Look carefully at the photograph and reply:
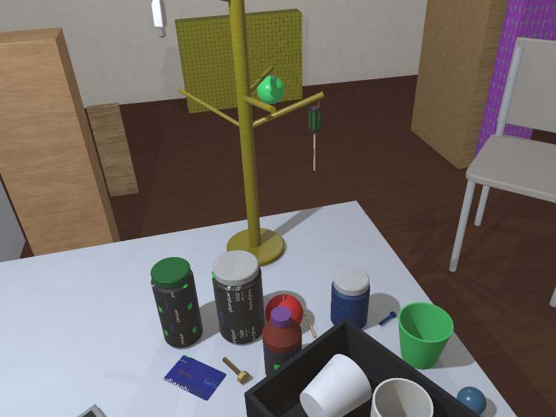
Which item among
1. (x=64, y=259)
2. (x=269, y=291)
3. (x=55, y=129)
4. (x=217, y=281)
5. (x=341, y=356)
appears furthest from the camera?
(x=55, y=129)

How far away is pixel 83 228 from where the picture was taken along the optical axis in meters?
1.72

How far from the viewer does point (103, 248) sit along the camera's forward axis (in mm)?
1037

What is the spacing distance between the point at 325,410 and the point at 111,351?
15.17 inches

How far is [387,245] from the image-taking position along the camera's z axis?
1.01 meters

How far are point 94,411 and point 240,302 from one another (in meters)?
0.26

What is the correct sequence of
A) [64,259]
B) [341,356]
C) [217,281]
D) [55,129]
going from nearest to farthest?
[341,356], [217,281], [64,259], [55,129]

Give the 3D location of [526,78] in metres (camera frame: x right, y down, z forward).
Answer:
(0.955, -0.498, 1.817)

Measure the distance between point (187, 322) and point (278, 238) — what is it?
1.045 feet

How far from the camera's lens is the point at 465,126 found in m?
2.53

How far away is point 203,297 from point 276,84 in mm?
445

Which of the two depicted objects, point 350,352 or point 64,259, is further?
point 64,259

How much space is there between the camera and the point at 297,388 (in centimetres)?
71.6

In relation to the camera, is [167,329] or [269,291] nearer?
[167,329]

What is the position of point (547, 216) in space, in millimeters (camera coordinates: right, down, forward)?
(1289, 38, 2263)

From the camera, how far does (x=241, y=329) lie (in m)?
0.78

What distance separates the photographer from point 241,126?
848 millimetres

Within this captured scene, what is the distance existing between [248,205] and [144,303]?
0.27 metres

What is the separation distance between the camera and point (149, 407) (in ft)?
2.32

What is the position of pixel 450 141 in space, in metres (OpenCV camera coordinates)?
(0.982, -0.383, 2.700)

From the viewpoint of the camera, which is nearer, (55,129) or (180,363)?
(180,363)

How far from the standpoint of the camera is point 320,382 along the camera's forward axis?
2.138 feet

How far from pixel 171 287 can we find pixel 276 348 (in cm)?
18.5
